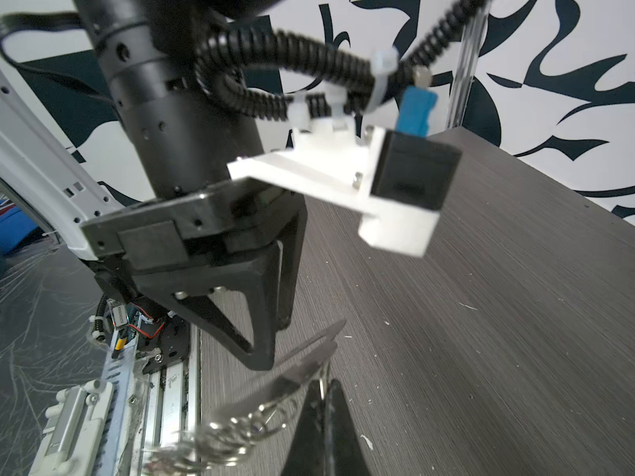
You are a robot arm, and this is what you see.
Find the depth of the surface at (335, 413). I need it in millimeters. Estimated at 72 mm.
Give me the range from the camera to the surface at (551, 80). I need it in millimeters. Maybe 518 mm.
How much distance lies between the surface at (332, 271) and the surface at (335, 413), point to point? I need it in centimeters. They're about 36.9 cm apart.
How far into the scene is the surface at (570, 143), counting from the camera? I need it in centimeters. Estimated at 51.4 cm.
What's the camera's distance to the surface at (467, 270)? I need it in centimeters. Roughly 40.9 cm.
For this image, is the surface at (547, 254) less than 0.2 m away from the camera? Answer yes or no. no
